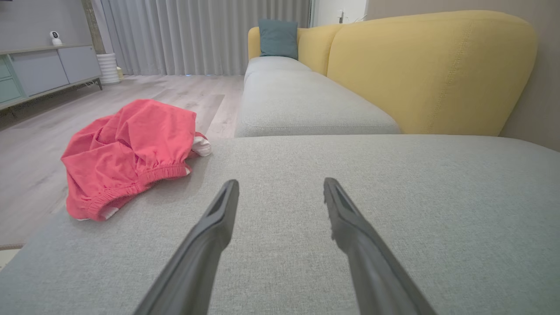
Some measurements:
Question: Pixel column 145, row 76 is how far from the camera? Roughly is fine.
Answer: 3.27 metres

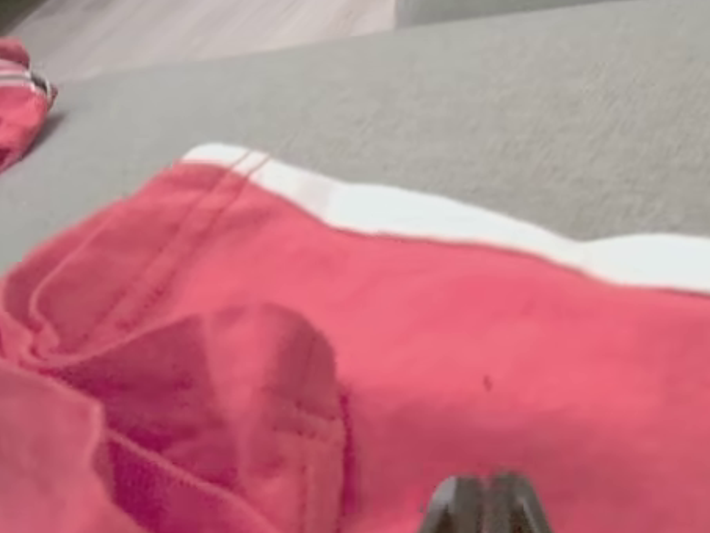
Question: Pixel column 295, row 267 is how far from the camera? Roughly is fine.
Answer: 0.17 metres

